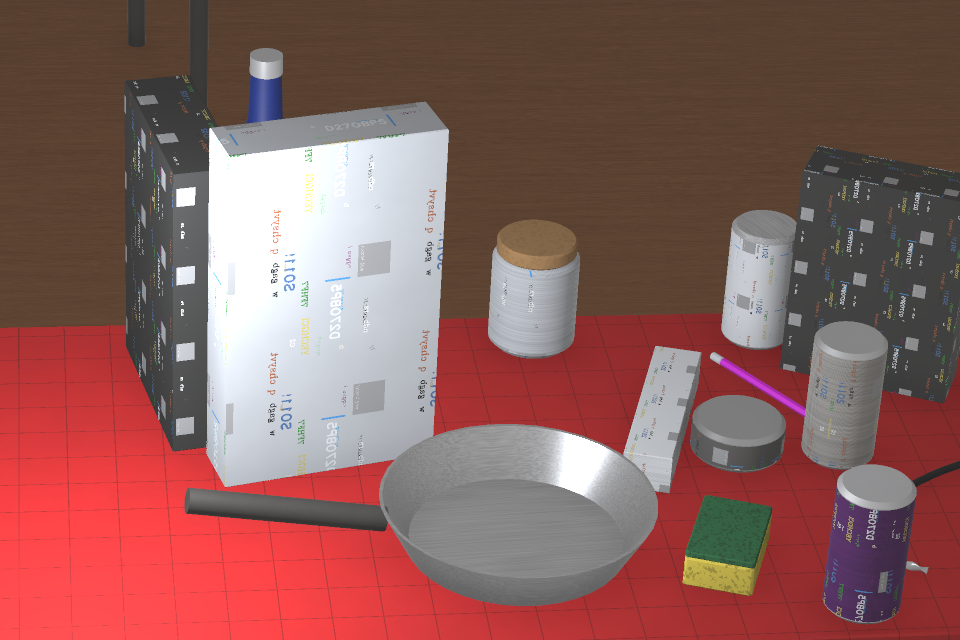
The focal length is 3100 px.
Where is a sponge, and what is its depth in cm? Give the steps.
Location: (727, 545)
Opposite edges: (690, 538), (764, 551)
Apparent size = √((764 − 690)² + (551 − 538)²) = 75 px
Actual size ≈ 6.3 cm
Distance from the camera = focal length × actual size / apparent size = 3100 × 6.3 / 75 = 260.4 cm
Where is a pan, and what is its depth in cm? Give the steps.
Location: (490, 512)
Opposite edges: (195, 515), (657, 515)
Apparent size = 657 − 195 = 462 px
Actual size ≈ 39.4 cm
Distance from the camera = focal length × actual size / apparent size = 3100 × 39.4 / 462 = 264.4 cm
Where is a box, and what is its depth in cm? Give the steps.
Location: (663, 414)
Opposite edges: (636, 410), (687, 424)
Apparent size = √((687 − 636)² + (424 − 410)²) = 53 px
Actual size ≈ 4.9 cm
Distance from the camera = focal length × actual size / apparent size = 3100 × 4.9 / 53 = 286.6 cm
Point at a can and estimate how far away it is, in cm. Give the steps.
Location: (758, 279)
Opposite edges: (749, 348), (765, 210)
Apparent size = √((765 − 749)² + (348 − 210)²) = 139 px
Actual size ≈ 13.4 cm
Distance from the camera = focal length × actual size / apparent size = 3100 × 13.4 / 139 = 298.8 cm
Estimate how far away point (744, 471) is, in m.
2.791
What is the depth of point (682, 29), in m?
5.168
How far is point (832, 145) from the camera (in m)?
4.821
